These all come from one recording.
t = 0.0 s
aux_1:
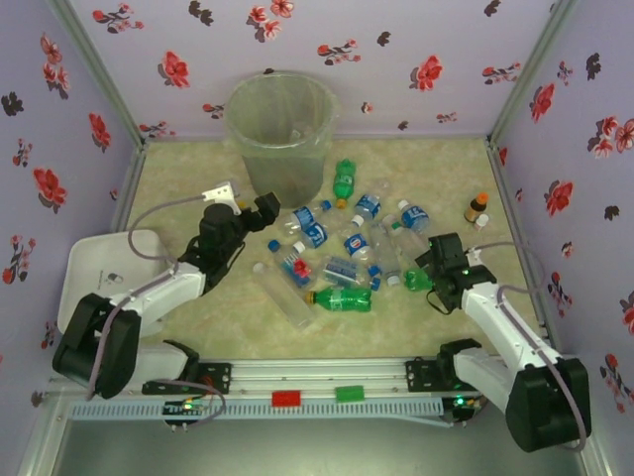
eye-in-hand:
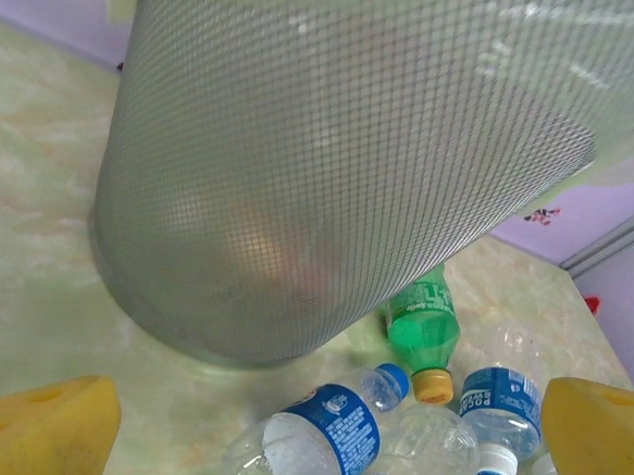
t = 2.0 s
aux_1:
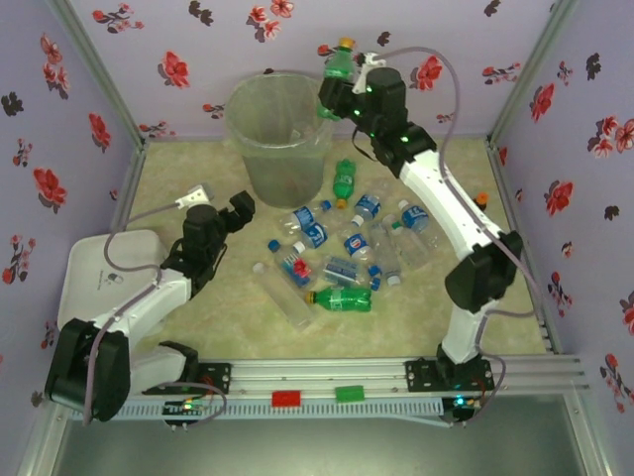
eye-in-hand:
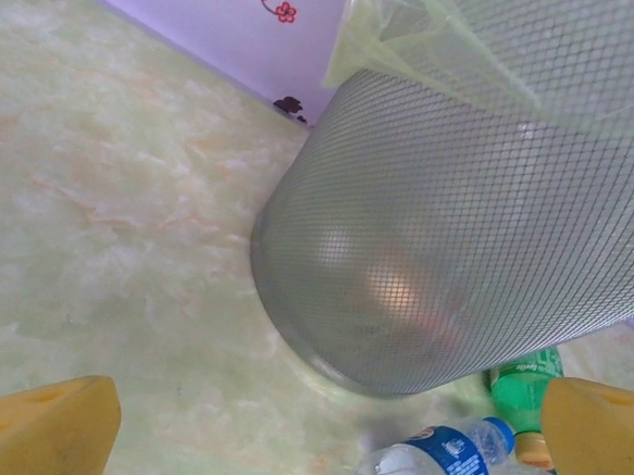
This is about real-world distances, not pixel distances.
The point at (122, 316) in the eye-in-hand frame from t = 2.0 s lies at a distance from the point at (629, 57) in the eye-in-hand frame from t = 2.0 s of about 27 cm.
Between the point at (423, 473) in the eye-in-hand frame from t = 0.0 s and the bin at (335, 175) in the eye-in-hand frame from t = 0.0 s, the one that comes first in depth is the bin at (335, 175) in the eye-in-hand frame from t = 0.0 s.
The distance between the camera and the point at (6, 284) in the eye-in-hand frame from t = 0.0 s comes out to 24 cm.
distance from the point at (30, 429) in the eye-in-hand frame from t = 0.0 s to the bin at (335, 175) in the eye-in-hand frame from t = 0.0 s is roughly 12 cm
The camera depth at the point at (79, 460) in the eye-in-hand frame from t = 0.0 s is 8 cm.
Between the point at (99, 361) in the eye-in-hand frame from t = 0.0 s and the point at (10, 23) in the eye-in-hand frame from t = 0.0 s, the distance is 33 cm.
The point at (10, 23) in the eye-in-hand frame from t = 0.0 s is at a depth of 38 cm.
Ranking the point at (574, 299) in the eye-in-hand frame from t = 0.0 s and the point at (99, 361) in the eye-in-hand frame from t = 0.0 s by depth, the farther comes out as the point at (574, 299) in the eye-in-hand frame from t = 0.0 s.
